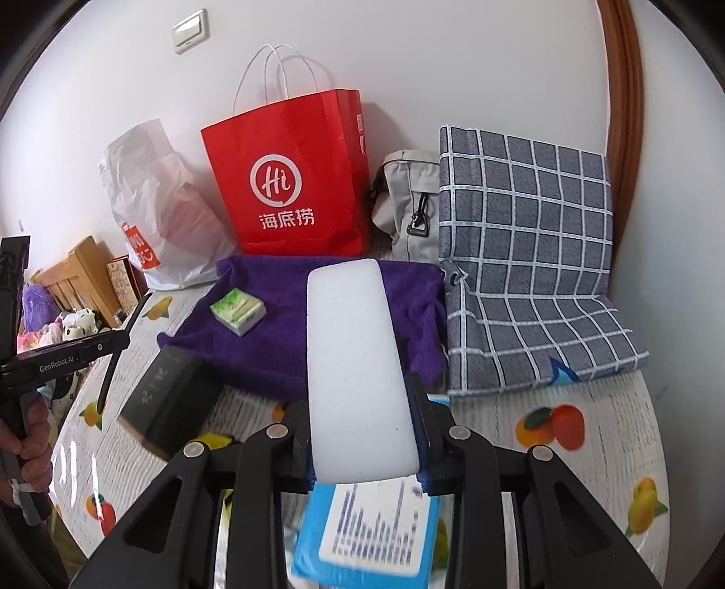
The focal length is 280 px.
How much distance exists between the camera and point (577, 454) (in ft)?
0.614

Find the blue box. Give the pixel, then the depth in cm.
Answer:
[367, 534], 13.3 cm

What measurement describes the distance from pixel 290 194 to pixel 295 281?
134mm

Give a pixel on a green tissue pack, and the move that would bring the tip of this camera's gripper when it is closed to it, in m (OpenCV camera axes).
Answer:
(238, 311), offset (-0.178, -0.033, 0.223)

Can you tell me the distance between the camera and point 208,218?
42.3 centimetres

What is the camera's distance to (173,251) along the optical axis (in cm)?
38.4

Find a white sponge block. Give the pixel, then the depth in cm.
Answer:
(354, 362), 8.7 cm

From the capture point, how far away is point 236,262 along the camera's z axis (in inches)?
17.12

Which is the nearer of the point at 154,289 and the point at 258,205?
the point at 258,205

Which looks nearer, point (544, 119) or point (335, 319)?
point (335, 319)

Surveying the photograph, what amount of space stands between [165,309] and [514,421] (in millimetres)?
570

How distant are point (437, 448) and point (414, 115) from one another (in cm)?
47.8

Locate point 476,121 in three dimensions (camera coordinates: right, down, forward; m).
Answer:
(0.182, -0.315, 0.367)

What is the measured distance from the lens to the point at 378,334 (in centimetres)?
9.3

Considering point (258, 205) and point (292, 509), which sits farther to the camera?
point (258, 205)

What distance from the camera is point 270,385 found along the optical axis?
0.862ft

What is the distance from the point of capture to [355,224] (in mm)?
404

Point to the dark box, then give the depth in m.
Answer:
(167, 399), 0.217 m

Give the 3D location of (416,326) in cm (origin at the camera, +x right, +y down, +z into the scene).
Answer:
(5.6, 2.1, 32.1)

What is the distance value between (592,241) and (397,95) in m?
0.373

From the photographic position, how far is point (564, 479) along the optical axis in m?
0.049
